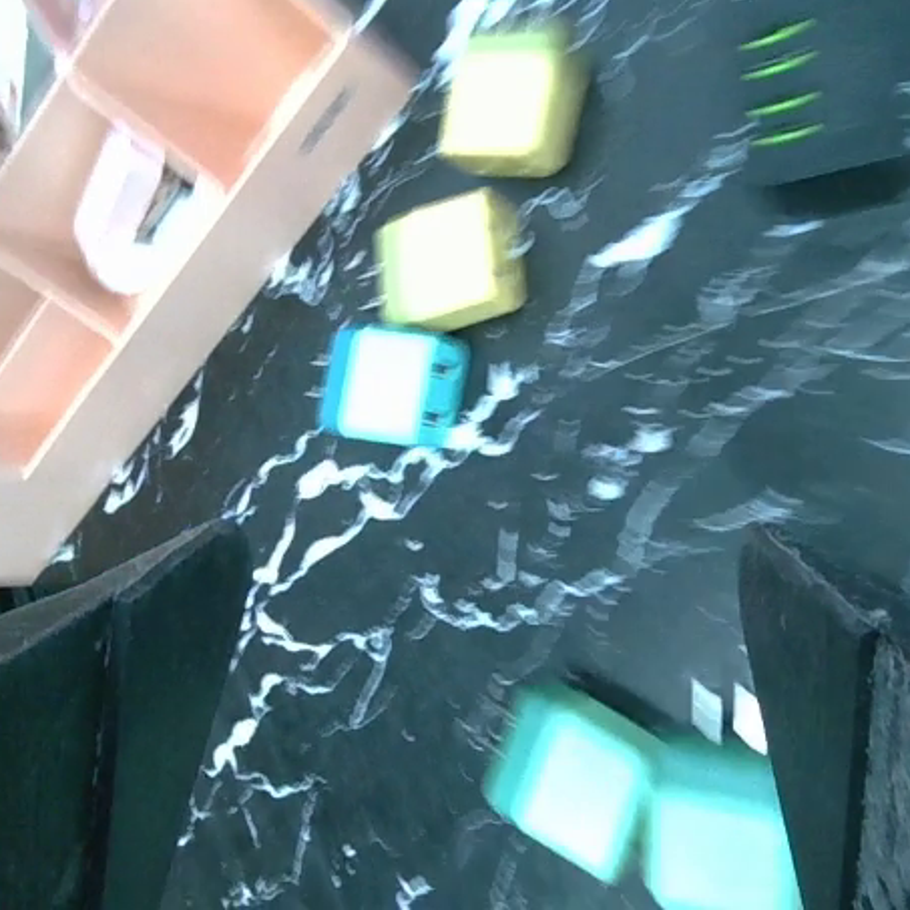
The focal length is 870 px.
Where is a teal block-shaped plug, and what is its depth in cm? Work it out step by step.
Pixel: (571, 774)
Edge pixels: (545, 846), (603, 706)
Apparent size = sqrt((603 - 545)^2 + (846 - 706)^2) = 152 px
Real size: about 4.5 cm
Distance = focal length * real size / apparent size = 870 * 4.5 / 152 = 25.8 cm
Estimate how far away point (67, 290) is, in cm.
37.0
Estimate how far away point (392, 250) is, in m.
0.32
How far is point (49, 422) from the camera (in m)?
0.41
